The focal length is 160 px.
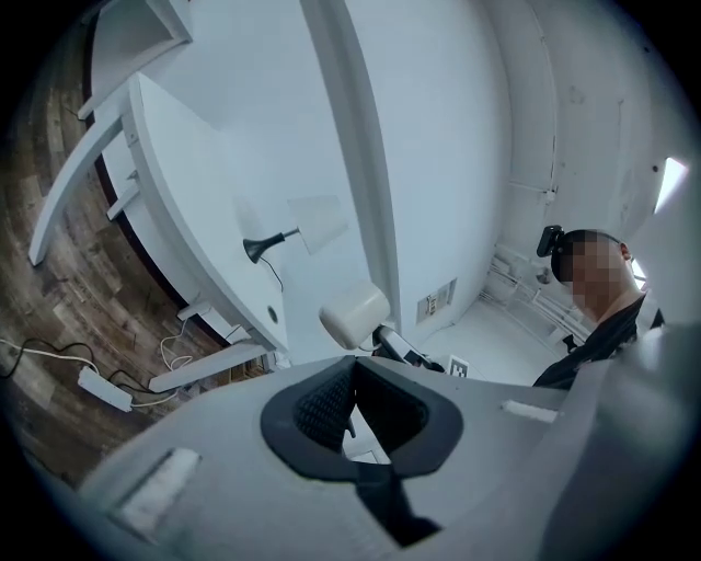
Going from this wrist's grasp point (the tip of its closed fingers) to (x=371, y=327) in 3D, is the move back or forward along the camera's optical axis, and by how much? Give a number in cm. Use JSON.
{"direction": "forward", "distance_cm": 14.1}

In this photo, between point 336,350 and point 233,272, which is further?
point 336,350

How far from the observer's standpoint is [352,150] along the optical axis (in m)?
0.758

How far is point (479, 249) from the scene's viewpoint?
1.492 m

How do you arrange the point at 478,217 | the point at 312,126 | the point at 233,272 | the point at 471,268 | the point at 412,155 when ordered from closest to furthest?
the point at 233,272, the point at 312,126, the point at 412,155, the point at 478,217, the point at 471,268

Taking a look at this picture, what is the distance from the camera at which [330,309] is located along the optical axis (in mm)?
237

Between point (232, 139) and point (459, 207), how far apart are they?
1.465 metres

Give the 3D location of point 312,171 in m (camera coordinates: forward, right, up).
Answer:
(0.743, -0.204, 0.521)

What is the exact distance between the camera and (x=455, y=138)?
78.5 centimetres

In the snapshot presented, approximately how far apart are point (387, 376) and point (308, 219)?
48.9 centimetres

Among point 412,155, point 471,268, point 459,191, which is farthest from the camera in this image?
point 471,268

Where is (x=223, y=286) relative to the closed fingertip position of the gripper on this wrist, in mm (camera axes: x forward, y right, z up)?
(193, -286, 28)

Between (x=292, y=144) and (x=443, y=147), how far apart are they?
86.0cm

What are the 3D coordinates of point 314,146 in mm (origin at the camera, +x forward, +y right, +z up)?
(683, -188, 632)

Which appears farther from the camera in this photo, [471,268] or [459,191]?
[471,268]

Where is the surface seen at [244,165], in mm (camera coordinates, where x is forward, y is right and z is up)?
(601, -499, 502)

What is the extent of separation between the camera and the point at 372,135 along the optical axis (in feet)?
2.267

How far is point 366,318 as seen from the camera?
0.792 feet

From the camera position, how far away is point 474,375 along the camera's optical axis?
58.98 inches

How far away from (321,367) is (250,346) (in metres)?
0.501

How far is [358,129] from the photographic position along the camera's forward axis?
710 mm

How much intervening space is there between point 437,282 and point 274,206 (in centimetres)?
139.9

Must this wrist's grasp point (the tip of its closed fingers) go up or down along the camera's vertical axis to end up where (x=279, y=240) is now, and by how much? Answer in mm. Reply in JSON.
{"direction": "up", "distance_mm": 173}

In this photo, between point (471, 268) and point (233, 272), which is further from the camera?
point (471, 268)

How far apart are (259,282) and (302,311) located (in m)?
0.687

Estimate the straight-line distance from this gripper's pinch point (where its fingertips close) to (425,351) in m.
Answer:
2.161

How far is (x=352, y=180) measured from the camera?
0.841 m
